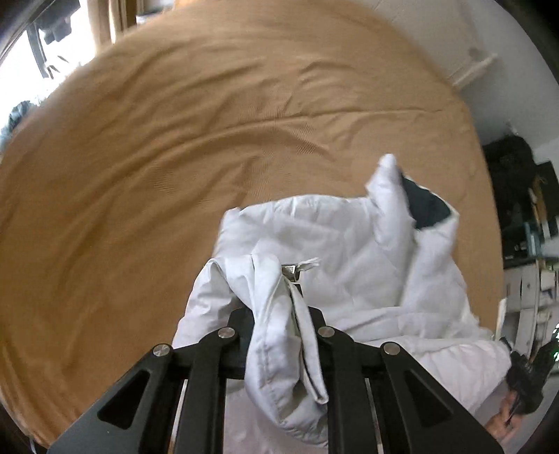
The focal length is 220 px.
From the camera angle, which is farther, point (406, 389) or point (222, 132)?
point (222, 132)

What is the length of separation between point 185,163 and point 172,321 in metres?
0.178

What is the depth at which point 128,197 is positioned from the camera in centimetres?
20.1

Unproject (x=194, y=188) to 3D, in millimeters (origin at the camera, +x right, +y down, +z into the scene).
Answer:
(-92, -49, 227)

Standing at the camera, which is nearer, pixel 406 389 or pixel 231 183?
pixel 406 389

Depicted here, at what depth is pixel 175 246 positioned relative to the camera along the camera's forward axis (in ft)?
0.682

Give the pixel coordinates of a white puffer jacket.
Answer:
[349,258]

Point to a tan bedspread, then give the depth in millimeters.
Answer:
(174, 139), 231 millimeters

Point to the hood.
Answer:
(426, 209)

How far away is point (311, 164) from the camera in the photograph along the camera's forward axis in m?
0.281

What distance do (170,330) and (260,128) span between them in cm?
27.3

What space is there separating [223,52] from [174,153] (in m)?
0.247

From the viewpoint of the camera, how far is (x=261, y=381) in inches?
2.43

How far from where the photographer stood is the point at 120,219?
193 millimetres

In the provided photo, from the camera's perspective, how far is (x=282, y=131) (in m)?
0.281

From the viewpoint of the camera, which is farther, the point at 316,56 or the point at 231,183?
the point at 316,56

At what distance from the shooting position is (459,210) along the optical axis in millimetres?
387

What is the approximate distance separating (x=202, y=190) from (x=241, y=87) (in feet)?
0.625

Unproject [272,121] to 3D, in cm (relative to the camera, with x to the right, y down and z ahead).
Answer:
(-0.5, -15.9, 28.0)

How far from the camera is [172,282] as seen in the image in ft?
0.652
